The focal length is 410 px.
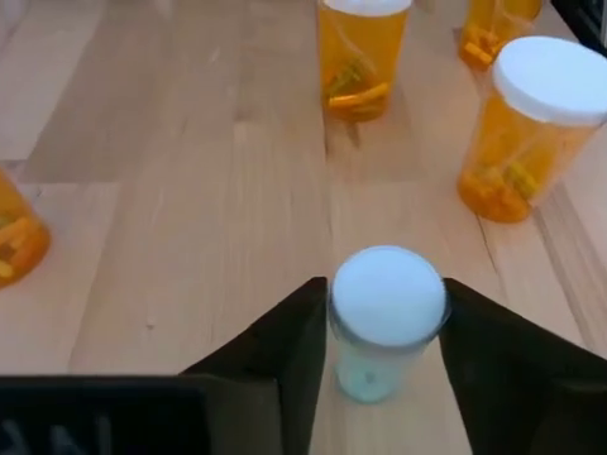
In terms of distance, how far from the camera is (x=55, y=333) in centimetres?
15.3

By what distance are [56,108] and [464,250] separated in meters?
0.220

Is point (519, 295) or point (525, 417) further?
point (519, 295)

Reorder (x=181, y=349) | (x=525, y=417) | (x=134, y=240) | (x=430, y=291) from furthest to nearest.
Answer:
(x=134, y=240), (x=181, y=349), (x=430, y=291), (x=525, y=417)

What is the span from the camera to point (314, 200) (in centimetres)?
18.8

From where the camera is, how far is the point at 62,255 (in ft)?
0.566

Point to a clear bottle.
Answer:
[386,315]

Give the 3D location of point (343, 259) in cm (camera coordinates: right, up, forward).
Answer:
(1.7, -1.3, 16.9)

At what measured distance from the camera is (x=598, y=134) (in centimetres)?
21.7

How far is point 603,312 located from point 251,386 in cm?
16.1

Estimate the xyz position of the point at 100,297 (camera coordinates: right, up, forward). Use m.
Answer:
(-0.076, -0.026, 0.161)

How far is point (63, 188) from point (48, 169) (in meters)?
0.016

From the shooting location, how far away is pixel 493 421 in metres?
0.067

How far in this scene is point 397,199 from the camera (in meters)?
0.188

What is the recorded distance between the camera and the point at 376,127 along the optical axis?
218 millimetres

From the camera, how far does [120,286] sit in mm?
164

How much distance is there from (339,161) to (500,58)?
0.085 meters

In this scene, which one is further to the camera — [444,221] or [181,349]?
[444,221]
